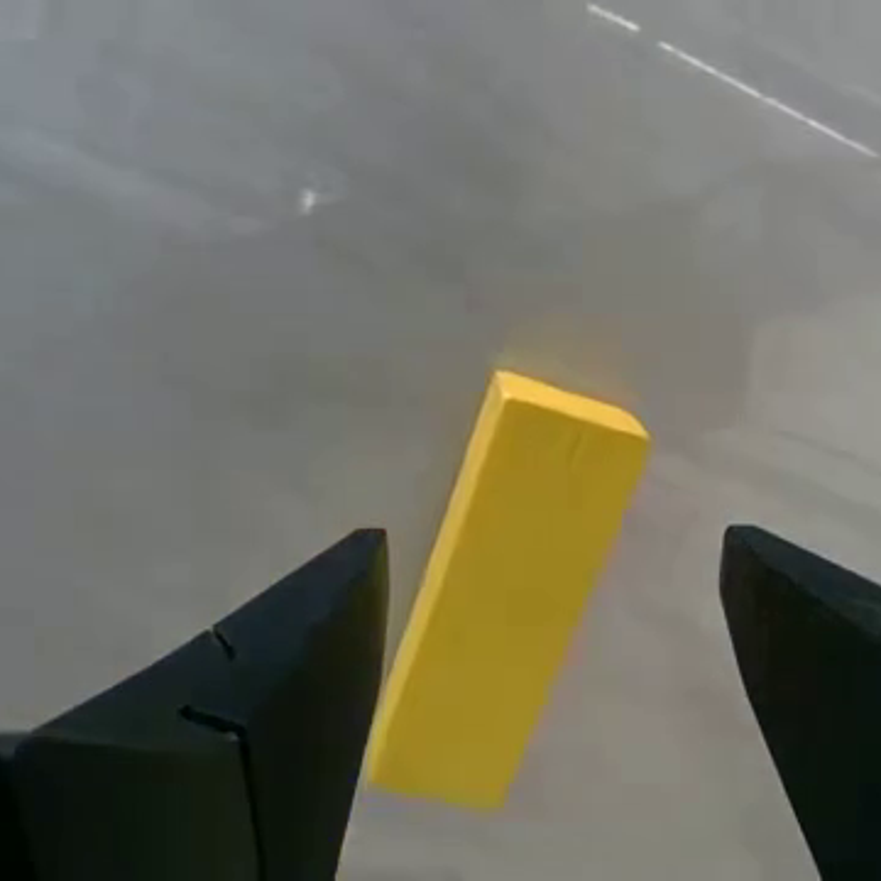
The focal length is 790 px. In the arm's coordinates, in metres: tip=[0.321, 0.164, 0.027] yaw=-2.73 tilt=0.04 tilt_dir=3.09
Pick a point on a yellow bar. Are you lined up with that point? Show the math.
Yellow bar: pixel (510, 588)
Spot straight below the gripper: (565, 525)
Offset right in the image: about -0.008 m
Offset up in the image: about -0.010 m
Image right, in the arm's axes = (cos(yaw), sin(yaw)) = (cos(-2.73), sin(-2.73)) = (-0.916, -0.400)
Image up, in the arm's axes = (-sin(yaw), cos(yaw)) = (0.400, -0.916)
Move = offset right * image right + offset up * image up = -0.008 * (-0.916, -0.400) + (-0.010) * (0.400, -0.916) = (0.003, 0.012) m
New position = tip + move = (0.321, 0.164) + (0.003, 0.012) = (0.324, 0.176) m
Length of the move = sqrt(0.003^2 + 0.012^2) = 0.012 m
Lined up (within 0.02 m)? 0.012 < 0.02, so yes
